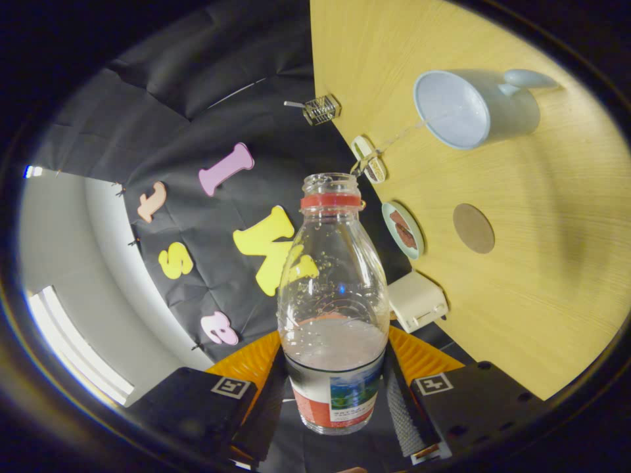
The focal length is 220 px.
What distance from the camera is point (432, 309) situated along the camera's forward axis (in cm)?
52.0

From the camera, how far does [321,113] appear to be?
1.776 feet

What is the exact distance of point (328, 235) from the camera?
0.313 ft

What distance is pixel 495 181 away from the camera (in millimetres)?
183

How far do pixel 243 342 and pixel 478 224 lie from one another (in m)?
1.228

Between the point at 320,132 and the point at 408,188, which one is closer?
the point at 408,188

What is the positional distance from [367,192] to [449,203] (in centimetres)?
46.6

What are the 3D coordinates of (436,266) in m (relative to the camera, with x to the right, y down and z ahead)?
(0.355, 0.099, 0.560)

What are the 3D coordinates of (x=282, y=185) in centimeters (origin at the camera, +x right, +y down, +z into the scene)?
(-13.3, -23.5, 83.8)

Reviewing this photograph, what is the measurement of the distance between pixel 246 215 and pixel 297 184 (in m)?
0.264

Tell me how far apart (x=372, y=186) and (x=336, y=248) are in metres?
0.741

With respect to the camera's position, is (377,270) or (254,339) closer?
(377,270)

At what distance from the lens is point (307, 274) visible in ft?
0.305

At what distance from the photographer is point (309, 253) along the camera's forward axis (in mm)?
95

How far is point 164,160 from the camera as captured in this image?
913mm

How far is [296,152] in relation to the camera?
2.654 ft

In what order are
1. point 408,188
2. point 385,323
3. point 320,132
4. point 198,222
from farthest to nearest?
point 198,222 → point 320,132 → point 408,188 → point 385,323

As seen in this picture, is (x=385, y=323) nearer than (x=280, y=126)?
Yes

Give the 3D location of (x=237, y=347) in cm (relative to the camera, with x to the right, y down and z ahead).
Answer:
(-47.1, 73.3, 104.0)

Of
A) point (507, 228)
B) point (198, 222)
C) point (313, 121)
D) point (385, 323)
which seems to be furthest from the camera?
point (198, 222)

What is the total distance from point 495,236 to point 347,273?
0.286m

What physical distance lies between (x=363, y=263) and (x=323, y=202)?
3.6cm

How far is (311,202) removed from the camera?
9.8 cm
